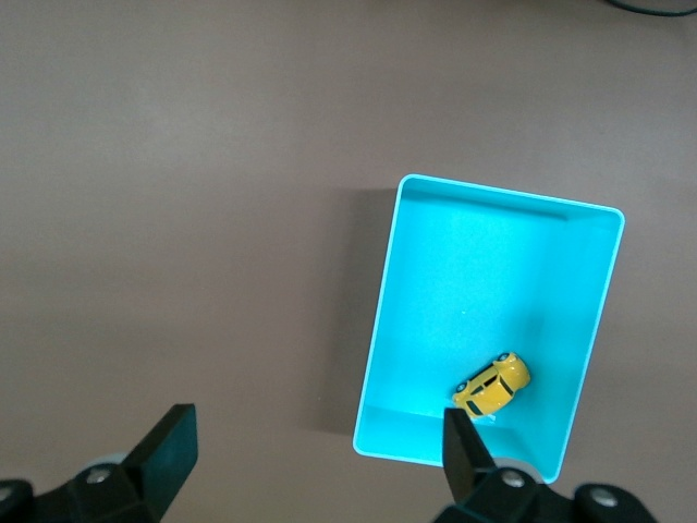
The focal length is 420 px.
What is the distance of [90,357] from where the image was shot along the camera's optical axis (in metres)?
0.578

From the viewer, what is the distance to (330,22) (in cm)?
52.0

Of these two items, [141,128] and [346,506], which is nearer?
[141,128]

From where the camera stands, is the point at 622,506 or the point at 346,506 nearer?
the point at 622,506

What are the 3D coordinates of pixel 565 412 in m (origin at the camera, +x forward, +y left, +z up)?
(0.449, -0.230, -0.160)

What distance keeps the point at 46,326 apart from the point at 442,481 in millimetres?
591

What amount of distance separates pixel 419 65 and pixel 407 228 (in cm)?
20.3

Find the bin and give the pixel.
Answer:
(381,327)

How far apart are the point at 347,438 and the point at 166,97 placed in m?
0.514

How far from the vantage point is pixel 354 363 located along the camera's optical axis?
0.572m

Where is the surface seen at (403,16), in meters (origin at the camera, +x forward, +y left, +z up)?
(0.518, -0.065, 0.305)

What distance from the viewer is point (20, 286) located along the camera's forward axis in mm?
567

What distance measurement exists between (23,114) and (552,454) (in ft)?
2.516

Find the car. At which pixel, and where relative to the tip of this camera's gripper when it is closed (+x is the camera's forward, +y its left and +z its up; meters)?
(492, 384), offset (0.369, -0.191, -0.094)

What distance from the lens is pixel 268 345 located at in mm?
571

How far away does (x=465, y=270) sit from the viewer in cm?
55.2

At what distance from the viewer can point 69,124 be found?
1.773 feet

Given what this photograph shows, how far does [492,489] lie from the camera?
101 millimetres

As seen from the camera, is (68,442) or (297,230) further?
(68,442)
